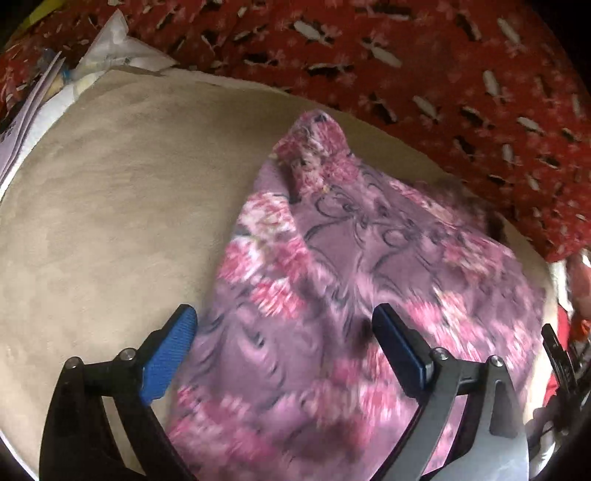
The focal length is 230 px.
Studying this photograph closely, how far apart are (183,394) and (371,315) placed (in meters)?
0.108

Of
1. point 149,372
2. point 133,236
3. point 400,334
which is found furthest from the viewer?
point 133,236

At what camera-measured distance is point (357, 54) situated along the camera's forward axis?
17.3 cm

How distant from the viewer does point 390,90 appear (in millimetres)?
198

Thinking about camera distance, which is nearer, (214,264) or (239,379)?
(239,379)

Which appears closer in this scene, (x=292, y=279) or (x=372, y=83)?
(x=292, y=279)

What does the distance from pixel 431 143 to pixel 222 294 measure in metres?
0.302

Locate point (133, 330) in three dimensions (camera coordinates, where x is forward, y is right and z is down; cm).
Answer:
(9.6, -8.6, 4.8)

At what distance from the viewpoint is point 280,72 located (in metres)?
0.221

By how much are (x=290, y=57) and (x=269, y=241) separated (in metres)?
0.232

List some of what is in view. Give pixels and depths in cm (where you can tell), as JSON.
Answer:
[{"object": "floral garment", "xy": [332, 277]}, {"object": "beige cushion", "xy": [110, 203], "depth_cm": 11.4}]

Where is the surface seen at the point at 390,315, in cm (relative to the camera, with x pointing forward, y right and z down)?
(9.8, 4.9, 3.5)

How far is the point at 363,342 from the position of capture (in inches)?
4.26

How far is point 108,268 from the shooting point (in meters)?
0.102

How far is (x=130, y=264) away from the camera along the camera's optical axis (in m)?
0.107

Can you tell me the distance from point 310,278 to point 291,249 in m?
0.018

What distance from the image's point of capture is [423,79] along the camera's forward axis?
6.59 inches

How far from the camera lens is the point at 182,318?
3.58 inches
